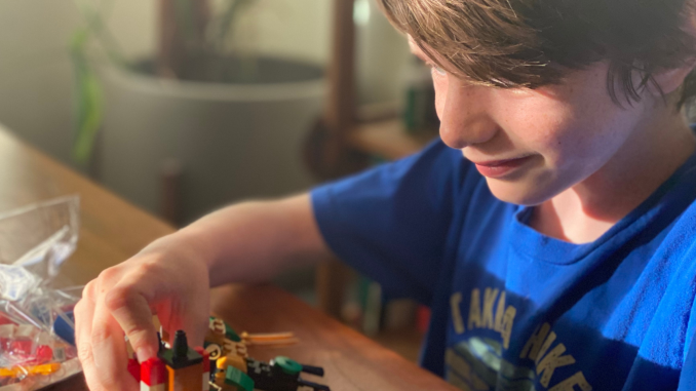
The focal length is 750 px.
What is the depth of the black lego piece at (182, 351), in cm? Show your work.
Edges: (157, 356), (202, 356)
Real size ≈ 2.9 cm
Size in the image = 202 − 157 = 45 px
Distance = focal length × real size ÷ size in the image = 750 × 2.9 ÷ 45 = 48.3 cm
